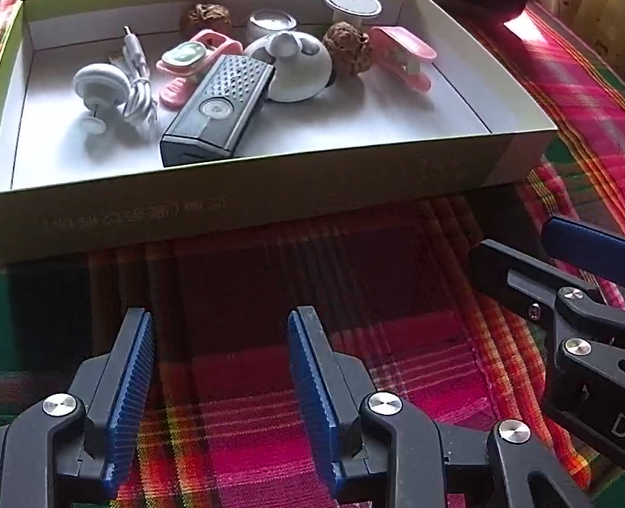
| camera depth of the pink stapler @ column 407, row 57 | 21.5 cm. |
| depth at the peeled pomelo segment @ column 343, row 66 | Can't see any peeled pomelo segment. |
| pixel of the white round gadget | column 294, row 67 |
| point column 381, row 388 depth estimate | 13.8 cm. |
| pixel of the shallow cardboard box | column 241, row 186 |
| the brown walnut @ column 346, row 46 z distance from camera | 20.4 cm. |
